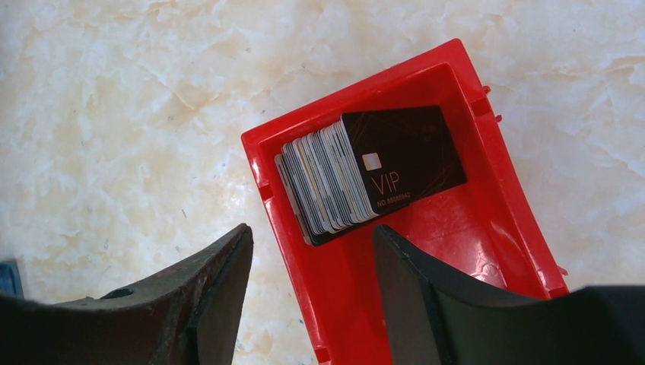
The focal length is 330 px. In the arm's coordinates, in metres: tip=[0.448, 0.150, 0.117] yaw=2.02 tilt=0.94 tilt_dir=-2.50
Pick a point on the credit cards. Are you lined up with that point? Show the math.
Credit cards: at (328, 186)
Spot straight below the gripper: (329, 225)
Gap right in the image ≈ 0.000 m
Gap up in the image ≈ 0.021 m
Image right, in the arm's axes = (cos(yaw), sin(yaw)) = (cos(2.02), sin(2.02)) = (-0.434, 0.901)
Image up, in the arm's axes = (-sin(yaw), cos(yaw)) = (-0.901, -0.434)
Move = gap right × image right + gap up × image up = 0.000 × (-0.434, 0.901) + 0.021 × (-0.901, -0.434) = (-0.019, -0.009) m
New position = tip + move = (0.448, 0.150) + (-0.019, -0.009) = (0.429, 0.141) m
Length of the move = √((-0.019)² + (-0.009)²) = 0.021 m
Lined up (within 0.02 m)? 0.021 ≥ 0.02, so no
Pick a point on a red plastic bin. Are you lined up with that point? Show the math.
Red plastic bin: at (456, 250)
Spot straight below the gripper: (329, 225)
Gap right in the image ≈ 0.073 m
Gap up in the image ≈ -0.021 m
Image right, in the arm's axes = (cos(yaw), sin(yaw)) = (cos(2.02), sin(2.02)) = (-0.434, 0.901)
Image up, in the arm's axes = (-sin(yaw), cos(yaw)) = (-0.901, -0.434)
Move = gap right × image right + gap up × image up = 0.073 × (-0.434, 0.901) + (-0.021) × (-0.901, -0.434) = (-0.013, 0.075) m
New position = tip + move = (0.448, 0.150) + (-0.013, 0.075) = (0.435, 0.225) m
Length of the move = √((-0.013)² + 0.075²) = 0.076 m
Lined up (within 0.02 m)? 0.076 ≥ 0.02, so no
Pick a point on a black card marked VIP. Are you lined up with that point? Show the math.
Black card marked VIP: at (403, 157)
Spot straight below the gripper: (329, 225)
Gap right in the image ≈ 0.039 m
Gap up in the image ≈ 0.038 m
Image right, in the arm's axes = (cos(yaw), sin(yaw)) = (cos(2.02), sin(2.02)) = (-0.434, 0.901)
Image up, in the arm's axes = (-sin(yaw), cos(yaw)) = (-0.901, -0.434)
Move = gap right × image right + gap up × image up = 0.039 × (-0.434, 0.901) + 0.038 × (-0.901, -0.434) = (-0.051, 0.019) m
New position = tip + move = (0.448, 0.150) + (-0.051, 0.019) = (0.397, 0.169) m
Length of the move = √((-0.051)² + 0.019²) = 0.054 m
Lined up (within 0.02 m)? 0.054 ≥ 0.02, so no
